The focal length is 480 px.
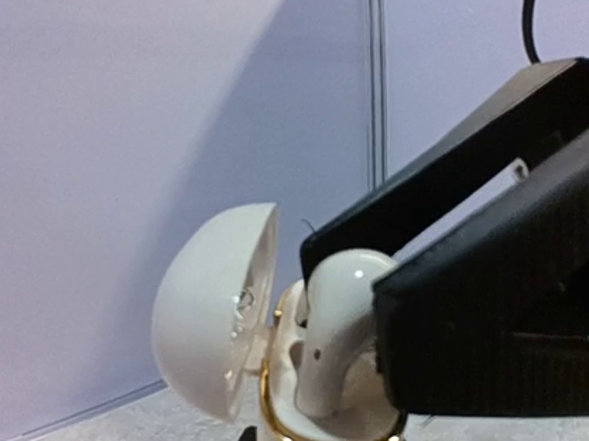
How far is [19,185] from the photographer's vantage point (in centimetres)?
52.5

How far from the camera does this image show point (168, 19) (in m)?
0.631

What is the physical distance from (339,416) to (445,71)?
909mm

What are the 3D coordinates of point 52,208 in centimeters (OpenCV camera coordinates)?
(-30.7, -1.3, 56.0)

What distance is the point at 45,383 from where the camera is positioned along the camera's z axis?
1.886ft

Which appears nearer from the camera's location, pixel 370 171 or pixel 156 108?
pixel 156 108

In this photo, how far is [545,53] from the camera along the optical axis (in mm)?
717

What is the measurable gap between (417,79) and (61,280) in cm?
74.0

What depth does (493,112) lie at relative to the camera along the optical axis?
0.085 metres

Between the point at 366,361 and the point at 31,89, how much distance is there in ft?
1.930

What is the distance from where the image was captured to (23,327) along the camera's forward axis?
1.795 feet

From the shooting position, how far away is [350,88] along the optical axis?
3.055ft

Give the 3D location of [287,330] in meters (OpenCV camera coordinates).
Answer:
(-0.001, 0.017, 0.073)

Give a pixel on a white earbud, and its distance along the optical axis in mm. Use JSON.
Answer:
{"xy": [336, 325], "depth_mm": 61}

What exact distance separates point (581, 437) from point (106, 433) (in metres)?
0.605

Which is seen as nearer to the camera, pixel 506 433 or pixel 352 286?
pixel 352 286

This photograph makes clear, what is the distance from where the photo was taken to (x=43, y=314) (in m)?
0.565

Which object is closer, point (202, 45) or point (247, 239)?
point (247, 239)
